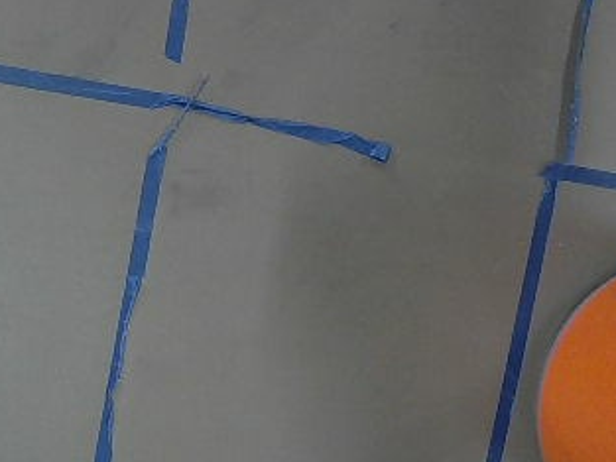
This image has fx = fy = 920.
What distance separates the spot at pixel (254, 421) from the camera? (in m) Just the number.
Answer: 0.55
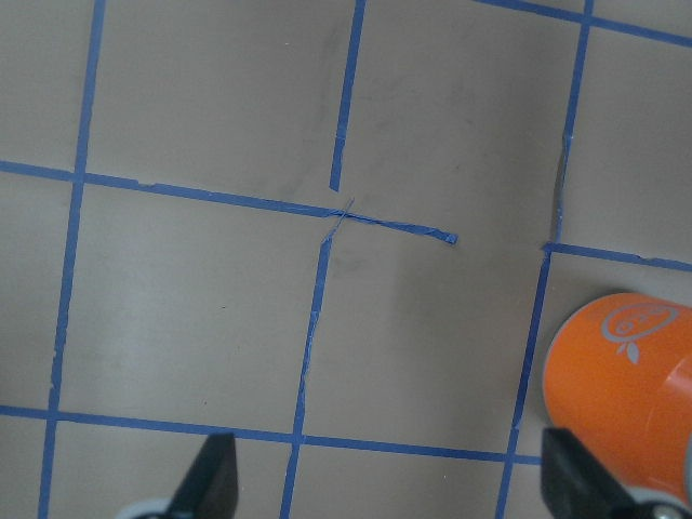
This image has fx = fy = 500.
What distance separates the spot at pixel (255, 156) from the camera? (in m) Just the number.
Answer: 0.50
